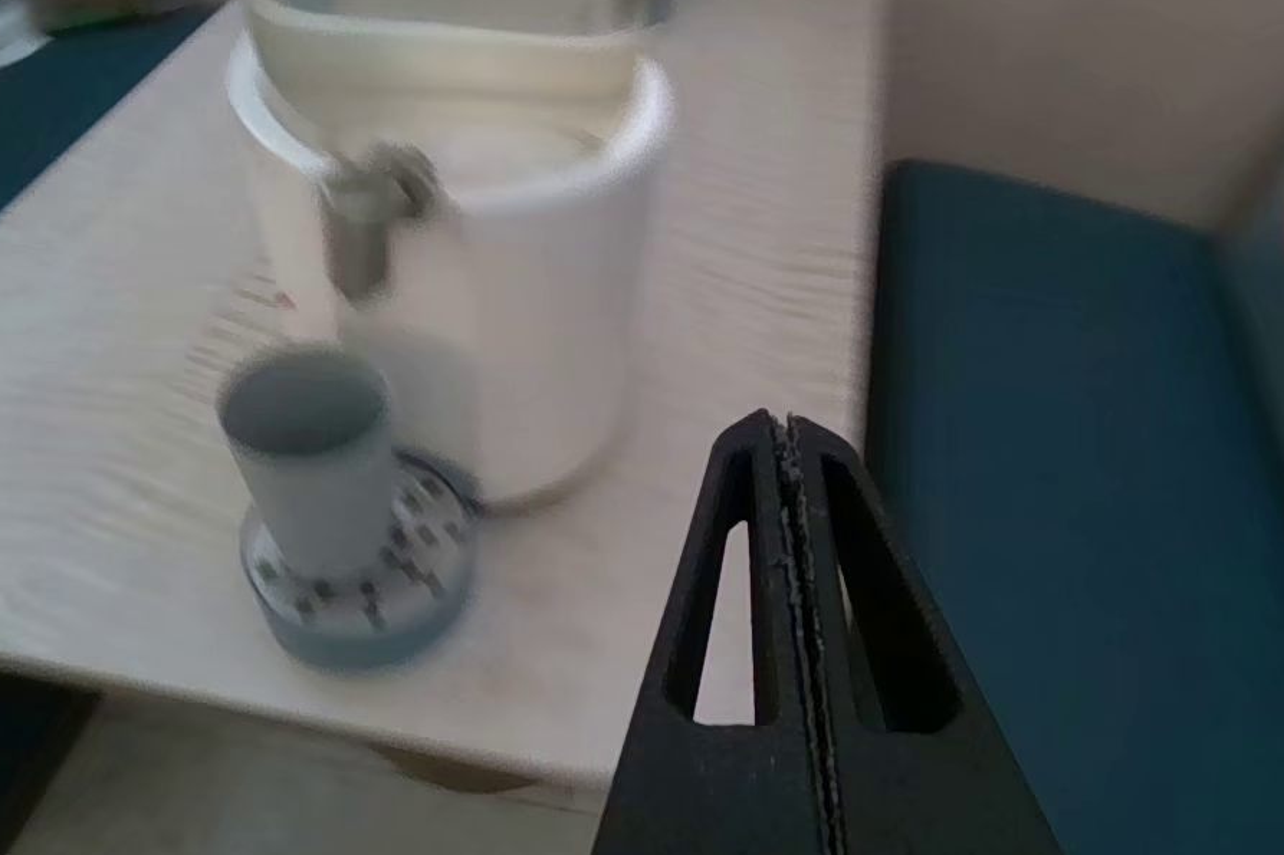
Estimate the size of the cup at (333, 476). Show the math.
True size ≈ 11.8 cm
Edges: (279, 350), (371, 565)
Size in the image = √((371 − 279)² + (565 − 350)²) = 234 px
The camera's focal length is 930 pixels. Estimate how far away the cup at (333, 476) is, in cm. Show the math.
Distance = focal length × true size / size in the image = 930 × 11.8 / 234 = 46.9 cm
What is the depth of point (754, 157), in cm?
83.7
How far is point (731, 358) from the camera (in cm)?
67.0
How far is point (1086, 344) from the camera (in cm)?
118.0
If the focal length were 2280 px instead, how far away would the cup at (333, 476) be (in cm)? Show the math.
Distance = focal length × true size / size in the image = 2280 × 11.8 / 234 = 115.0 cm
